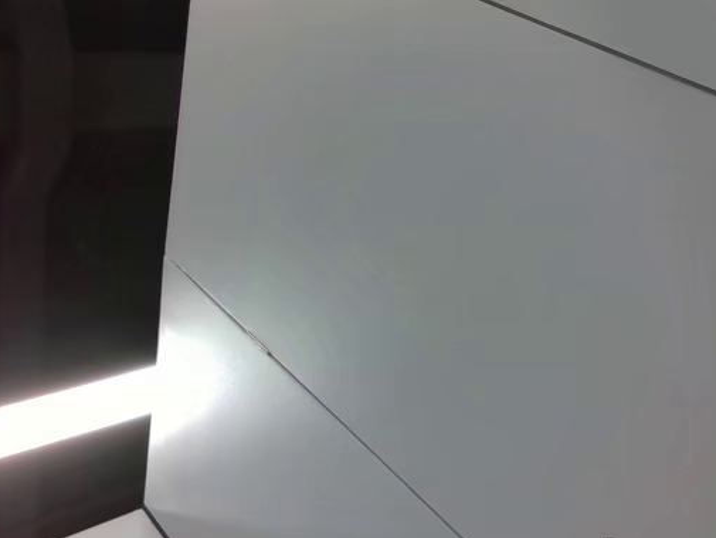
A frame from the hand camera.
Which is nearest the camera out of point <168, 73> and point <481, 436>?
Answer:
Point <481, 436>.
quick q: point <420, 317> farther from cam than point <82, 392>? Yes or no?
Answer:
No.
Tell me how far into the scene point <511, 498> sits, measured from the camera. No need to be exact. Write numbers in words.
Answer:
Sixty-four centimetres.
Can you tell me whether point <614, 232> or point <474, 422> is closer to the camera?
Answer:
Point <614, 232>.
